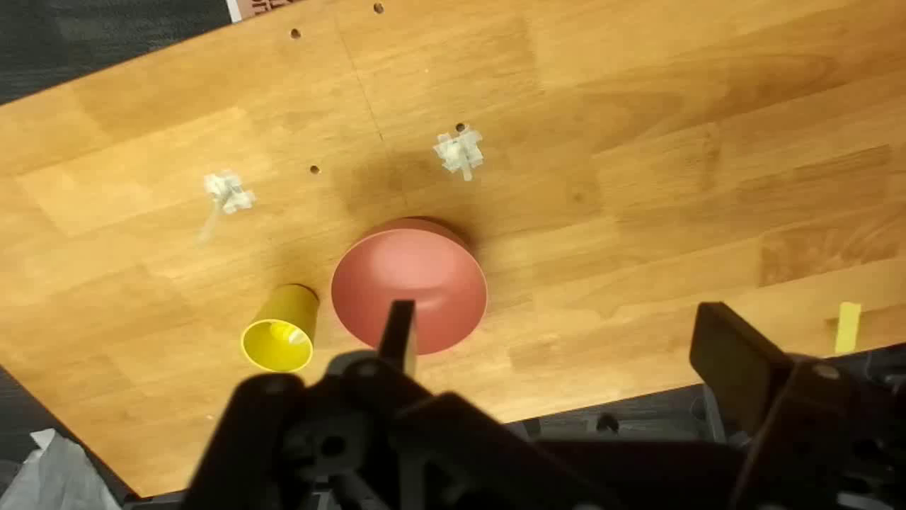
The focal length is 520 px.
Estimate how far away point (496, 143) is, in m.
0.535
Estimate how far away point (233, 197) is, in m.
0.565
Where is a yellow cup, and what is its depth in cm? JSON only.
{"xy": [278, 348], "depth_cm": 60.8}
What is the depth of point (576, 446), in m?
0.094
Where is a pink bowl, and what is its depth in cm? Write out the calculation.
Location: (410, 261)
Opposite edges: (350, 332), (467, 250)
Apparent size = √((467 − 350)² + (332 − 250)²) = 143 px
Actual size ≈ 16.3 cm
Distance from the camera = focal length × actual size ÷ apparent size = 520 × 16.3 ÷ 143 = 59.3 cm
